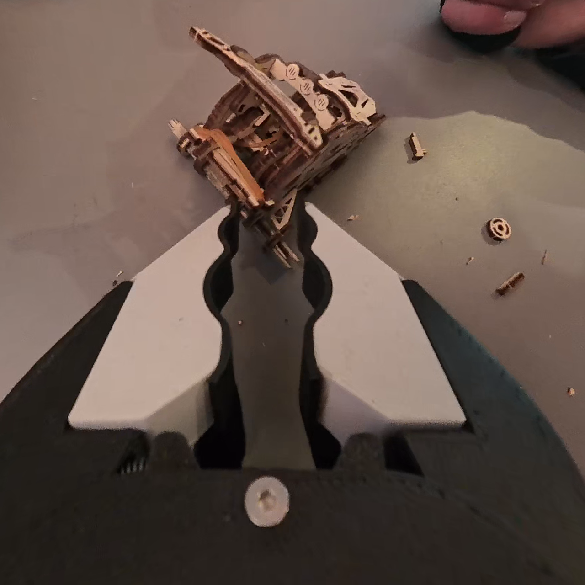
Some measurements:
> Point (571,123) and the part-built wooden model at (272,130): which is further from the camera? Tell me briefly.
It would be point (571,123).
> Which sits in front relative to the camera, the grey table at (21,139) or the peg at (510,283)? Tell me briefly.
Closer: the grey table
> At what distance from the camera does point (507,146) appear? A rough figure will do. Tell me briefly.
23 centimetres from the camera.
> Can you measure the peg at (510,283) to the part-built wooden model at (272,130)? A rough figure will do. Tell me briefly.
approx 15 centimetres
> Camera-to-point (166,368) range? A rough figure will do. Tell me briefly.
It's roughly 7 centimetres from the lens.
> The grey table at (21,139) is how far from point (571,123)? A rough figure will do. Tell me briefly.
Approximately 33 centimetres.
